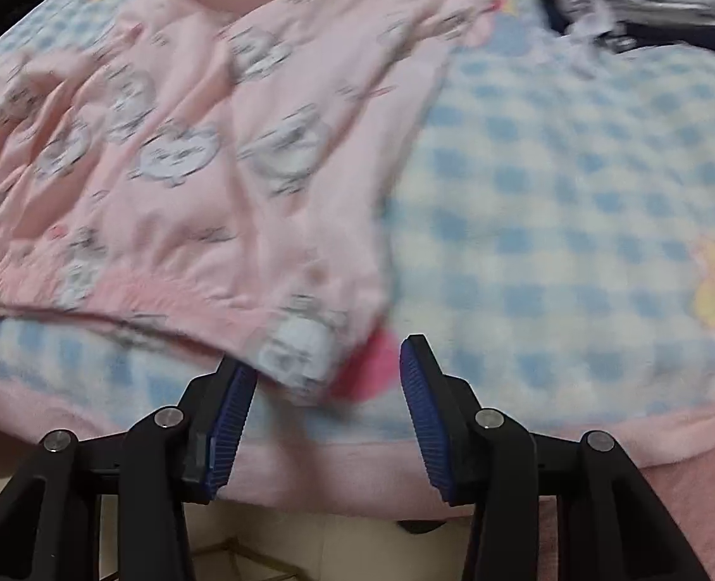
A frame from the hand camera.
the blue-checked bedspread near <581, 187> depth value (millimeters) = 173
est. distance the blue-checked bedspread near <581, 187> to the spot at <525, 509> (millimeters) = 170
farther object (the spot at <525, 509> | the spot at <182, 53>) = spot at <182, 53>
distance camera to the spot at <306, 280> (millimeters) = 146
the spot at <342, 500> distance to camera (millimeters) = 132
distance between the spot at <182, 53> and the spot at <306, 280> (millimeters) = 187
